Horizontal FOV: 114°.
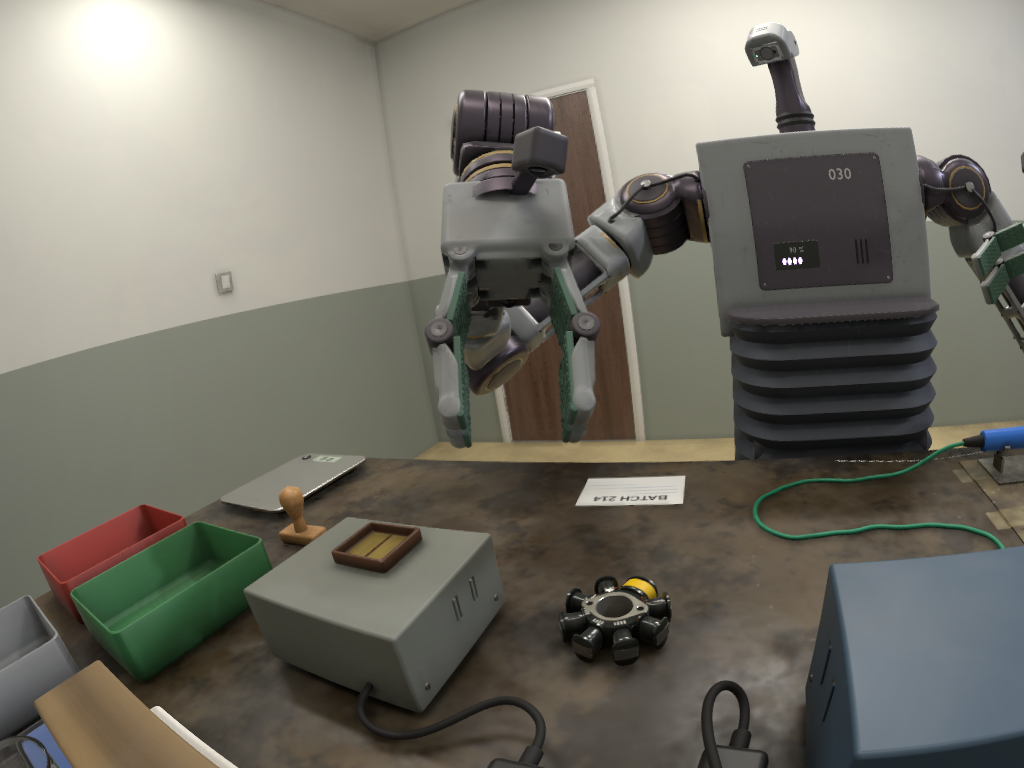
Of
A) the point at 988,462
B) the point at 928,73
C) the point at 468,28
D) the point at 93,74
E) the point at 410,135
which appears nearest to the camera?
the point at 988,462

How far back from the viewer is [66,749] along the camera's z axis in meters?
0.097

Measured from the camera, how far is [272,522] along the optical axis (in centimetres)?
66.5

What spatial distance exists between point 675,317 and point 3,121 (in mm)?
3143

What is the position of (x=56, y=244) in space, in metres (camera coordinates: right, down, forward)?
(-1.598, -0.489, 1.255)

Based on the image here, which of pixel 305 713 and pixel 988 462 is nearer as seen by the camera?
pixel 305 713

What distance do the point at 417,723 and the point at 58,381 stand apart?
1.804 meters

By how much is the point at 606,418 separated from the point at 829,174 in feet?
7.849

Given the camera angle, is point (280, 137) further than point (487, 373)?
Yes

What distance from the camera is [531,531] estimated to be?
555 mm

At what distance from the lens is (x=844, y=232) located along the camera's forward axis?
23.75 inches

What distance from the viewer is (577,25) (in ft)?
7.754

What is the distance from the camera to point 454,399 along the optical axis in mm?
253

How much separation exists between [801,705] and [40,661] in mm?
608

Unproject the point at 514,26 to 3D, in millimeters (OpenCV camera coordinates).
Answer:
(15, -2083, 2497)

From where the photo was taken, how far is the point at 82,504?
133.0 centimetres

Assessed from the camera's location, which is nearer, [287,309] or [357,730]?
[357,730]

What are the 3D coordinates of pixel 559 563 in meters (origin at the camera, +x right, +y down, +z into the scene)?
(0.047, 0.176, 0.482)

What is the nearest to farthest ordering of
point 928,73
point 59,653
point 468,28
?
point 59,653
point 928,73
point 468,28

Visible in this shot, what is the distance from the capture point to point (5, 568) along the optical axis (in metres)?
1.012

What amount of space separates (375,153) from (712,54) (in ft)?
6.784

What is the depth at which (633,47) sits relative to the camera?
2.290 m

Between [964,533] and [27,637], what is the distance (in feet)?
3.255
